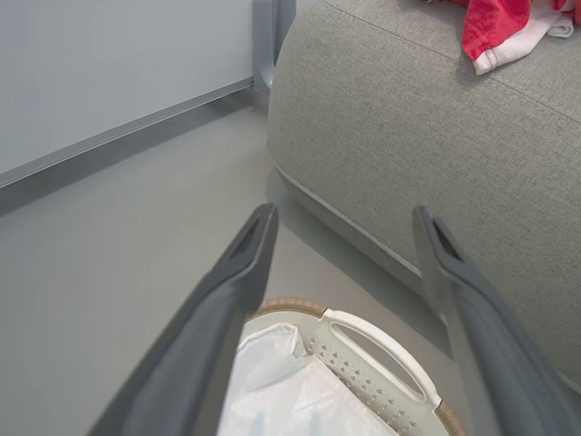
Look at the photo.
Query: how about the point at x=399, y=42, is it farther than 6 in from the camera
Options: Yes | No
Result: Yes
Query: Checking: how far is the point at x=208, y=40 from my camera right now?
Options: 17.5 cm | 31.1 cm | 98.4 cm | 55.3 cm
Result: 55.3 cm
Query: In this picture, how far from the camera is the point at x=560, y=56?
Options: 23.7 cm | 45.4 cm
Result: 23.7 cm
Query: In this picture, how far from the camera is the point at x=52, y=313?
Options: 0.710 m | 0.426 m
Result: 0.426 m
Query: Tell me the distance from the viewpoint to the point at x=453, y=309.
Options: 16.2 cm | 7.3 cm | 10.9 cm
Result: 7.3 cm
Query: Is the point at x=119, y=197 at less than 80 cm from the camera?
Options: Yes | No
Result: Yes
